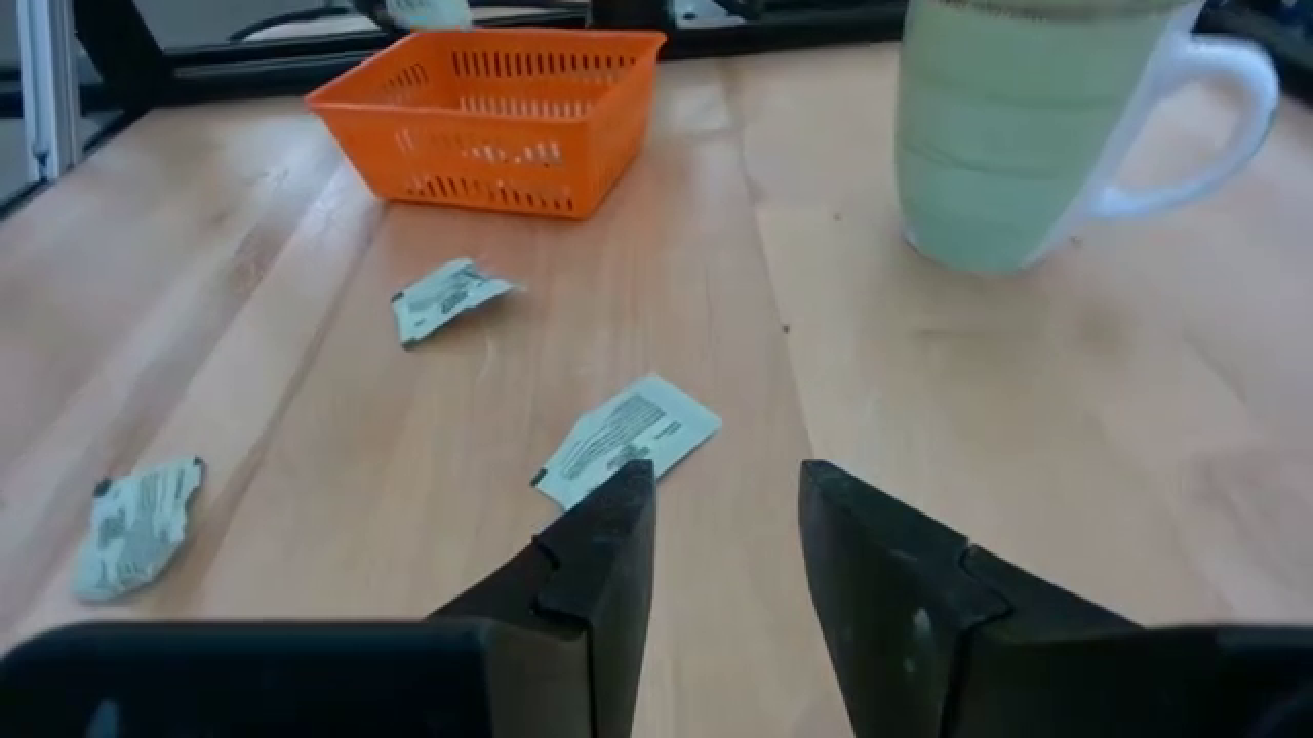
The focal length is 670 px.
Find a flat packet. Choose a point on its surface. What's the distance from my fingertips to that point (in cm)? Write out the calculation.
Where the fingertips would meet: pixel (724, 485), depth ≈ 10.9 cm
Flat packet: pixel (624, 435), depth ≈ 22.0 cm
Ahead = object depth - fingertip depth = 22.0 - 10.9 = 11.1 cm
Right of the fingertips ≈ -2.2 cm
Down from the fingertips ≈ 0.2 cm
Straight-line distance = sqrt(ahead^2 + right^2 + down^2) = sqrt(11.1^2 + (-2.2)^2 + 0.2^2) = 11.3 cm
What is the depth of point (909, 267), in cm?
27.8
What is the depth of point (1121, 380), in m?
0.224
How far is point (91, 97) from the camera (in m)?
0.465
